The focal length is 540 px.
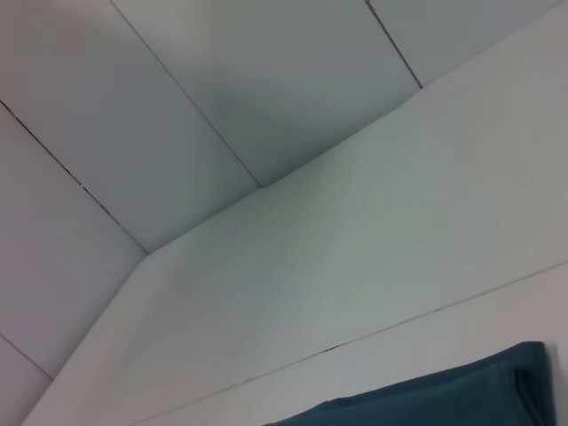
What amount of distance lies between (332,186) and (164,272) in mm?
436

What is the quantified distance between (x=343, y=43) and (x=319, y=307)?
52.1cm

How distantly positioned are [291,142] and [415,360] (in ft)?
2.216

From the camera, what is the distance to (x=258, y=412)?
0.514m

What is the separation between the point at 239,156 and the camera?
109.7 cm

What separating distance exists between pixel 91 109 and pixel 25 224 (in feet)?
0.889

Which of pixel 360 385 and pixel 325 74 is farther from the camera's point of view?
pixel 325 74

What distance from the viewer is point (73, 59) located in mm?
1063

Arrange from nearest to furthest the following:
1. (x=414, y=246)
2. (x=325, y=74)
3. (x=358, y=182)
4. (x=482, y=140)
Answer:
1. (x=414, y=246)
2. (x=482, y=140)
3. (x=358, y=182)
4. (x=325, y=74)

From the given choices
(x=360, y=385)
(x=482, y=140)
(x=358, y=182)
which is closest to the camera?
(x=360, y=385)

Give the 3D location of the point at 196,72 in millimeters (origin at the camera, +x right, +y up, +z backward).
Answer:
(-174, 270, -1018)

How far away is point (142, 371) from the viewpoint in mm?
777

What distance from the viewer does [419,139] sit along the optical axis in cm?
77.8

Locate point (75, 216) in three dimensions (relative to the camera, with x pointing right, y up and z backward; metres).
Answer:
(-0.474, -0.003, -1.204)

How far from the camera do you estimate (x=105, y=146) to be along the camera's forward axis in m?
1.162

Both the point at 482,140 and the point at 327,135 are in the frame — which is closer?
the point at 482,140

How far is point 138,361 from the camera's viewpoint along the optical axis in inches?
32.12

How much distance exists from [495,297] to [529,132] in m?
0.249

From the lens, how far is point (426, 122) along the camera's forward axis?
81.2 cm

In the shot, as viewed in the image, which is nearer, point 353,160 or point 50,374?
point 353,160

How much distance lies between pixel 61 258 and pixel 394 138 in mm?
743

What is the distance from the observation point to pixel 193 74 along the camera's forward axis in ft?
3.354

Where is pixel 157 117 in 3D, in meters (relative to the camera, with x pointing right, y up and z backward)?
(-0.266, 0.198, -1.092)
